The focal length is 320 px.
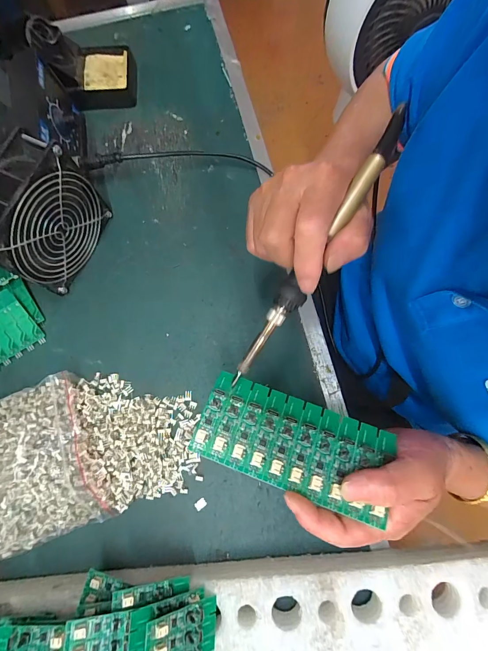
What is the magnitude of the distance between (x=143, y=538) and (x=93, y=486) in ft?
0.240

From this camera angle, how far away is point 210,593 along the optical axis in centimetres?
27.7

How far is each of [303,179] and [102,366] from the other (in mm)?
285

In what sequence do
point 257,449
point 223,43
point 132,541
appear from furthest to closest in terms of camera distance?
point 223,43, point 132,541, point 257,449

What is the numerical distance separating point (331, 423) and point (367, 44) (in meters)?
0.559

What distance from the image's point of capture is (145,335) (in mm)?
360

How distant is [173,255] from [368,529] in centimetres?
32.3

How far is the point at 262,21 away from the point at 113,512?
1.803m

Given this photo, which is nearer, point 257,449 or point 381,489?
point 381,489

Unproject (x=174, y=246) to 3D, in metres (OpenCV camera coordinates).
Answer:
(-0.084, -0.096, 0.382)

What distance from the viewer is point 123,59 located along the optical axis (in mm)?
411

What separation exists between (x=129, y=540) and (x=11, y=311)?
27.2 centimetres

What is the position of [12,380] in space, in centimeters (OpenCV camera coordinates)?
(-25.7, 6.1, 35.0)

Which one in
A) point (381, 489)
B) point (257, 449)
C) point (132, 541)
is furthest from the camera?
point (132, 541)

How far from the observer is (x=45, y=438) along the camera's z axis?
0.309m

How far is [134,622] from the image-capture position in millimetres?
246

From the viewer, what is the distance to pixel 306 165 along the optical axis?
0.209m

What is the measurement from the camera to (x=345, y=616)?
0.273 meters

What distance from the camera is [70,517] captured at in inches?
11.84

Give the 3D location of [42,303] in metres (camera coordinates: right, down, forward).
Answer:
(-0.234, -0.026, 0.366)

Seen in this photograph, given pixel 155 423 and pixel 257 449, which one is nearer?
pixel 257 449

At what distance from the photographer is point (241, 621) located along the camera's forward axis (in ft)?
0.901

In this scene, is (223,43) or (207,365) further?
(223,43)
